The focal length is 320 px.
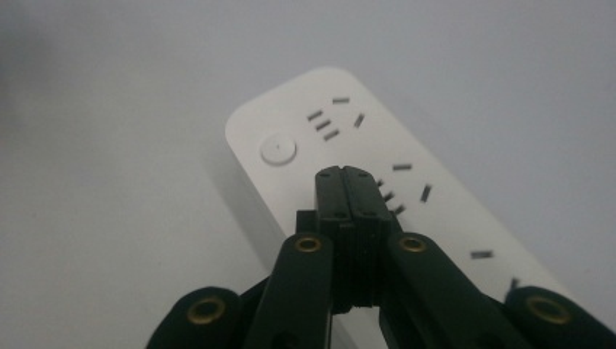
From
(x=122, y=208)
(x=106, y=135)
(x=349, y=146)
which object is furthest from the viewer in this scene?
(x=106, y=135)

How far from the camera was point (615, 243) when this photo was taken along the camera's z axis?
0.461 feet

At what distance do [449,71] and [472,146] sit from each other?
55mm

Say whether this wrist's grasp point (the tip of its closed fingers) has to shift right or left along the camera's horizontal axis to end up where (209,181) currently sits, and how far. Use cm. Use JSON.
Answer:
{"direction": "left", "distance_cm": 5.9}

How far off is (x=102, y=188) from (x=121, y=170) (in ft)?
0.041

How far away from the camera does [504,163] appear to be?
0.162m

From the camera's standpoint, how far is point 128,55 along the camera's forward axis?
8.28 inches

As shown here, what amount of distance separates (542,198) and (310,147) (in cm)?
11.7

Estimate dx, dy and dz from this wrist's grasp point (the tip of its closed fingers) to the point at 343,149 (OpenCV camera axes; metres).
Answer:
(0.006, -0.017, 0.019)

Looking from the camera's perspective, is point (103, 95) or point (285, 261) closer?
point (285, 261)

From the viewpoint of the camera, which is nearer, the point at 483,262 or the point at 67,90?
the point at 483,262

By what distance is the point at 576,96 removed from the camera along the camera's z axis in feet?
0.595

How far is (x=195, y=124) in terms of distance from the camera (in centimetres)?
18.1

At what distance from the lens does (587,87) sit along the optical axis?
0.184 metres

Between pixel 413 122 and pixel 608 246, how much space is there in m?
0.103

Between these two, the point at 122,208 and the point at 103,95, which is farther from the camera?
the point at 103,95

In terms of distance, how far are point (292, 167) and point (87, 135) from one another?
131 millimetres

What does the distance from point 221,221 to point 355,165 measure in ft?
0.231

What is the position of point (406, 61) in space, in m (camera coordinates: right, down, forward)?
(0.062, -0.071, 0.199)

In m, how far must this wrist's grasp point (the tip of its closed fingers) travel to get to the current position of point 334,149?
0.025

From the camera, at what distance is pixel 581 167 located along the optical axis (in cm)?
15.9

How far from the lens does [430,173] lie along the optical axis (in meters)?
0.124

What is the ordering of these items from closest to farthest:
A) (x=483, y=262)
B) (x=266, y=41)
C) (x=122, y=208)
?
1. (x=483, y=262)
2. (x=122, y=208)
3. (x=266, y=41)

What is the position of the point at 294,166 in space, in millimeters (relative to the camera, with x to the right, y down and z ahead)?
(-5, -3, 128)

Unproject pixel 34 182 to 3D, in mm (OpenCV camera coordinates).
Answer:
(-144, 4, 165)

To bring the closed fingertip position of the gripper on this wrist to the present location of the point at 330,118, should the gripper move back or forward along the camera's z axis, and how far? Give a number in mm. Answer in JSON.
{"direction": "forward", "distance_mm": 27}

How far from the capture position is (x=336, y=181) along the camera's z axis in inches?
3.58
